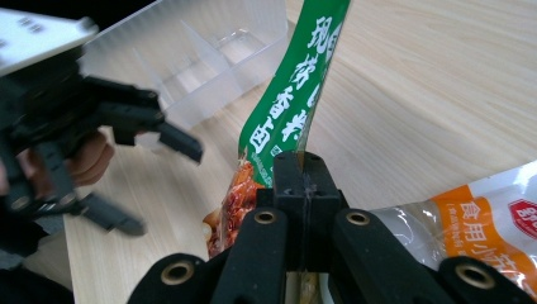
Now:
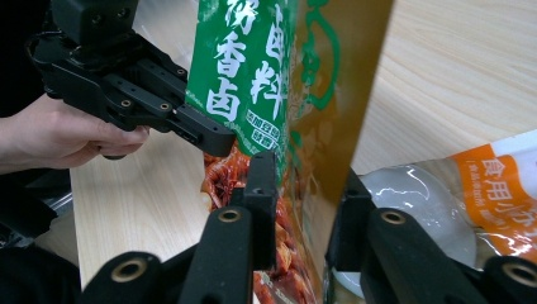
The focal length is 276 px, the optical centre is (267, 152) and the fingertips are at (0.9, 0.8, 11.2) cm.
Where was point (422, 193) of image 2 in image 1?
[406, 236]
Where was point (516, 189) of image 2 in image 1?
[490, 231]
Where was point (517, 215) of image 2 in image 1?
[490, 260]
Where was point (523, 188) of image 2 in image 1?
[496, 230]
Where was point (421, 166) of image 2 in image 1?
[405, 210]
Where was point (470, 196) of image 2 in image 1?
[449, 238]
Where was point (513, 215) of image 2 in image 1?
[487, 260]
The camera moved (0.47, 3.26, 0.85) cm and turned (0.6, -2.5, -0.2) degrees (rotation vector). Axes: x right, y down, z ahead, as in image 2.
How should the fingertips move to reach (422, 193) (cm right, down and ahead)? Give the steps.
In image 1: (406, 236)
Lens distortion: small
Without the rotation = (406, 236) rotated by (-0.6, 2.5, 0.2) degrees = (422, 242)
Disparity in y = 242 − 193 = 49 px
Pixels from centre = 242 − 152 = 90 px
Depth = (focal length × move down − pixels from centre × move ahead) / disparity = (276 × 3.26 − 90 × 0.85) / 49 = (899.76 − 76.5) / 49 = 823.26 / 49 = 16.8 cm
Right of the camera = (x − centre x) × depth / focal length = (422 − 267) × 16.8 / 276 = 9.4 cm
Down from the camera = (y − centre y) × depth / focal length = (193 − 152) × 16.8 / 276 = 2.5 cm
Offset = (right, down, depth) − fingertips = (9.4, 2.5, 16.8) − (0.9, 0.8, 11.2) = (8.5, 1.7, 5.6) cm
Between the fingers? no
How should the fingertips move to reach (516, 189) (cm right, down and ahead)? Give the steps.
In image 1: (490, 231)
Lens distortion: small
Without the rotation = (490, 231) rotated by (-0.6, 2.5, 0.2) degrees = (511, 238)
Disparity in y = 238 − 189 = 49 px
Pixels from centre = 238 − 152 = 86 px
Depth = (focal length × move down − pixels from centre × move ahead) / disparity = (276 × 3.26 − 86 × 0.85) / 49 = (899.76 − 73.1) / 49 = 826.66 / 49 = 16.9 cm
Right of the camera ≈ 15.4 cm
Down from the camera ≈ 2.3 cm
Offset = (right, down, depth) − fingertips = (15.4, 2.3, 16.9) − (0.9, 0.8, 11.2) = (14.5, 1.5, 5.7) cm
Between the fingers? no
